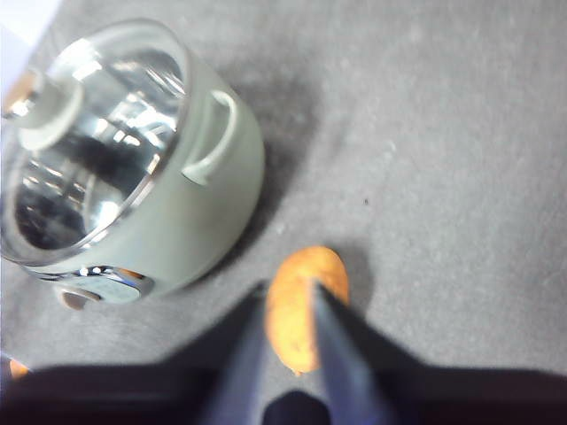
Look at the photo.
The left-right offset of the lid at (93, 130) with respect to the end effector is 20.3 centimeters to the left.
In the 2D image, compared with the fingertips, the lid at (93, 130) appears higher.
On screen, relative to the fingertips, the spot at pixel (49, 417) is lower.
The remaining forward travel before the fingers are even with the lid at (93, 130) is 30.2 centimeters.
